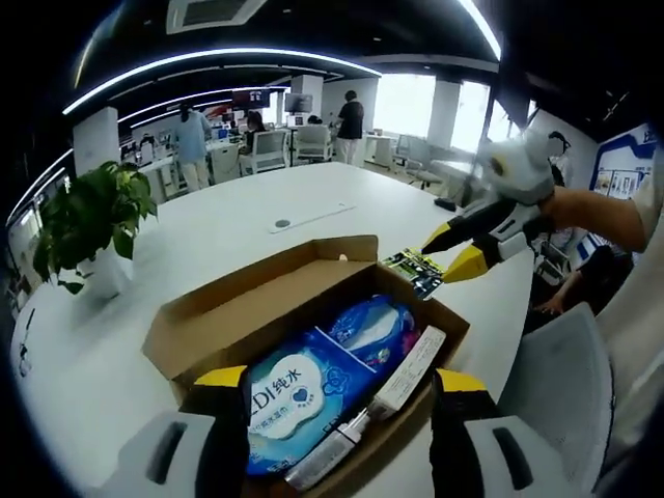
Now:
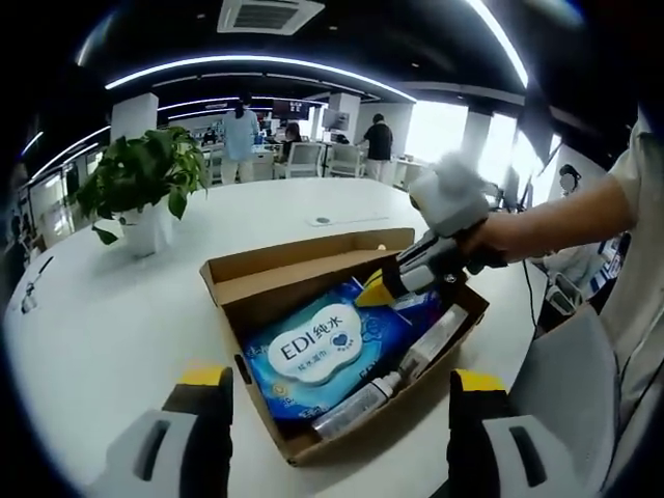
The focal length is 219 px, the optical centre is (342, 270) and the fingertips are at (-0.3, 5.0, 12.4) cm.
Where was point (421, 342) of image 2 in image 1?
[388, 388]
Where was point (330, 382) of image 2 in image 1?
[294, 436]
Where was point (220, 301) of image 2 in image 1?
[168, 376]
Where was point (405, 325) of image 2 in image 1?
[368, 372]
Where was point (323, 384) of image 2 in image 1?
[287, 438]
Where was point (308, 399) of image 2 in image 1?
[275, 454]
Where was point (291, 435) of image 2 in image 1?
[264, 486]
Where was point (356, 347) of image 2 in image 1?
[317, 402]
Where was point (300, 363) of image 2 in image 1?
[262, 420]
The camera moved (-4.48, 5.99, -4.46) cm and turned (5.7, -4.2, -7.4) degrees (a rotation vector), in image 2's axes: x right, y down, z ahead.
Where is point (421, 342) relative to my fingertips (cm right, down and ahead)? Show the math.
In image 1: (388, 388)
Lens distortion: too large to triangulate
Estimated depth ≈ 21.6 cm
Right of the camera ≈ 8.5 cm
Down from the camera ≈ 7.7 cm
From the fingertips = (right, down, depth) − fingertips = (8.5, 7.7, 21.6) − (-0.3, 5.0, 12.4) = (8.8, 2.7, 9.2) cm
Between the fingers? no
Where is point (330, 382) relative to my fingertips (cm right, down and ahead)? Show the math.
In image 1: (294, 436)
Lens distortion: too large to triangulate
Estimated depth ≈ 19.4 cm
Right of the camera ≈ -1.2 cm
Down from the camera ≈ 10.9 cm
From the fingertips = (right, down, depth) − fingertips = (-1.2, 10.9, 19.4) − (-0.3, 5.0, 12.4) = (-0.9, 5.9, 7.0) cm
Between the fingers? no
